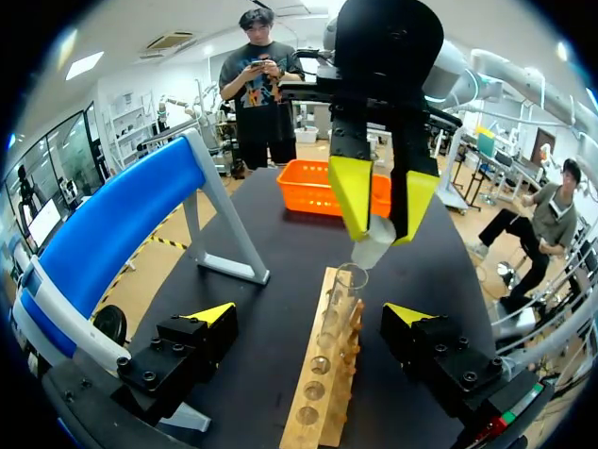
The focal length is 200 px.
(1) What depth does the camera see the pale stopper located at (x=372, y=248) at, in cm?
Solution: 9.3 centimetres
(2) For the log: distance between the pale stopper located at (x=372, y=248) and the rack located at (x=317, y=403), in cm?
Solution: 16.9 centimetres
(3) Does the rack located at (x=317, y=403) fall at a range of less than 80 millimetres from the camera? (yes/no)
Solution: no
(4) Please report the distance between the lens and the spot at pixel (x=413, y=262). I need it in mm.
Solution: 375 millimetres
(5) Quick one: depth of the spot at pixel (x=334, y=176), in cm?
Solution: 9.4 centimetres
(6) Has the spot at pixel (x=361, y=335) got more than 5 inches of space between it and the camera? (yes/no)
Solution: yes
